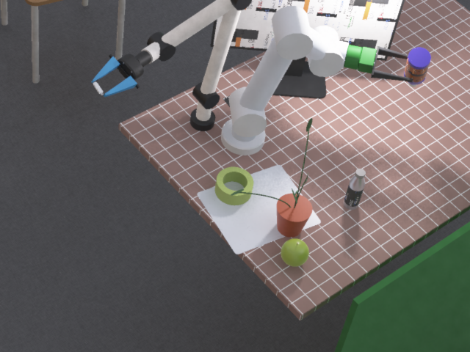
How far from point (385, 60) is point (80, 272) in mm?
1377

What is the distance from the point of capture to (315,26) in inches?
146.74

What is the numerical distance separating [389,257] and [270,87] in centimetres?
62.5

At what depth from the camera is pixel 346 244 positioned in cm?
348.4

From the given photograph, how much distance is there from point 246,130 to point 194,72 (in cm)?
149.2

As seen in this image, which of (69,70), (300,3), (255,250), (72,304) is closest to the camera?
(255,250)

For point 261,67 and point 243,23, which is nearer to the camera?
point 261,67

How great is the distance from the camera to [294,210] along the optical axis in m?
3.42

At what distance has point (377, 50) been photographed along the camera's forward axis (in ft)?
11.68

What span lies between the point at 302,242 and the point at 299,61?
2.464ft

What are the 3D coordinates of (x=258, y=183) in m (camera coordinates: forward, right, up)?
(3.596, 0.072, -0.024)

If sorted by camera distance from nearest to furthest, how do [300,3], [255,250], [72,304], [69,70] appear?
[255,250], [300,3], [72,304], [69,70]

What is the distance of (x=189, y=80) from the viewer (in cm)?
499.8

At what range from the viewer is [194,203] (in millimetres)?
3520

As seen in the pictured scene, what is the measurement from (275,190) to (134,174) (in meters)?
1.16

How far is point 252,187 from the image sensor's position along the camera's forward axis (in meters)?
3.52

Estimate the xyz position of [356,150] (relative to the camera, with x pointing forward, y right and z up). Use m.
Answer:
(3.738, 0.394, 0.082)

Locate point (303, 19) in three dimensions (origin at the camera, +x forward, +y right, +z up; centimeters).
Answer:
(334.5, 19.9, 45.4)

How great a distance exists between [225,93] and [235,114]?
286 millimetres

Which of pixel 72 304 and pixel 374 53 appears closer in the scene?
pixel 374 53

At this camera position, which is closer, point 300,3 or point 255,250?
point 255,250

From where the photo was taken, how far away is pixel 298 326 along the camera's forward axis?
13.925 feet

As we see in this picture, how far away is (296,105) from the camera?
3.84m
